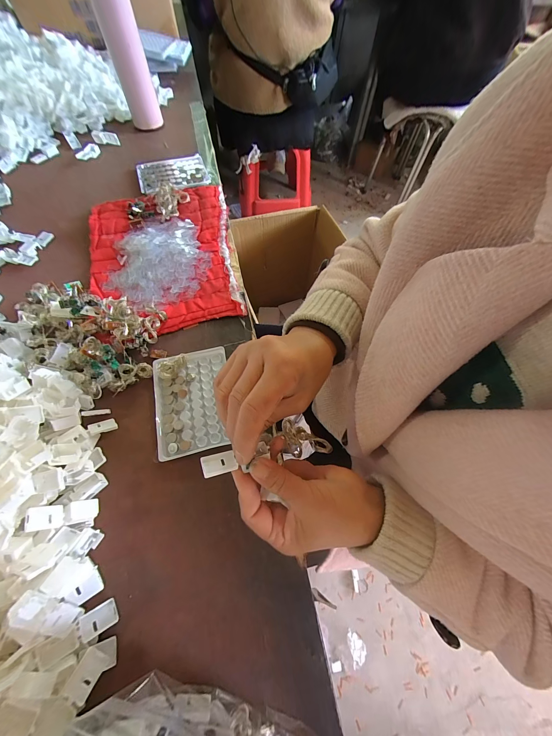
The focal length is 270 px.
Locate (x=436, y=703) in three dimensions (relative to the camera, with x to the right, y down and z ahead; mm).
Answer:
(437, 916, 737)

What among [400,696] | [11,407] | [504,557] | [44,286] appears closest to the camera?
[504,557]

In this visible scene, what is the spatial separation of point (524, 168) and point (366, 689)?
3.788 feet

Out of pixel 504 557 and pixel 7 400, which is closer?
pixel 504 557

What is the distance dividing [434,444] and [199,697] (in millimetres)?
268

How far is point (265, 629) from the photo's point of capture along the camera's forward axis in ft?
0.811

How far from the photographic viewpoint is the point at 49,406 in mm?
290

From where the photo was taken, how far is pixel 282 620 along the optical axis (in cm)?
25.0

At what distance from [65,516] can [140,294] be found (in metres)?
0.288

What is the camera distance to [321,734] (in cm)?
21.9

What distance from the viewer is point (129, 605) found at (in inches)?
9.92

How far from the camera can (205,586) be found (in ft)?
0.855

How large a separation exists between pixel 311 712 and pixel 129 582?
0.624 ft

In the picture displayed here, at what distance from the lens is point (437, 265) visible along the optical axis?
0.184 metres

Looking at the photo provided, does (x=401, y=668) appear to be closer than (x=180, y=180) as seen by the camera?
No

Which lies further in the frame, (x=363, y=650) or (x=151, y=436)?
(x=363, y=650)

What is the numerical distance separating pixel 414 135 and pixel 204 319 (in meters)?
1.916

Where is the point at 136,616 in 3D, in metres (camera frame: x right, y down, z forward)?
(-0.128, 0.229, 0.249)

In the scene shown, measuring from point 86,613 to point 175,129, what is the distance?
0.868 meters

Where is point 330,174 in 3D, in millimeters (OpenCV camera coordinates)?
(357, -1261, 1765)

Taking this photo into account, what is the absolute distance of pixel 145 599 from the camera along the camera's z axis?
0.254 meters

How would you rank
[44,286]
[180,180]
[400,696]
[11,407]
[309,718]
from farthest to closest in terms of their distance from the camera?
[400,696], [180,180], [44,286], [11,407], [309,718]

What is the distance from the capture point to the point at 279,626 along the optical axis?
0.248m
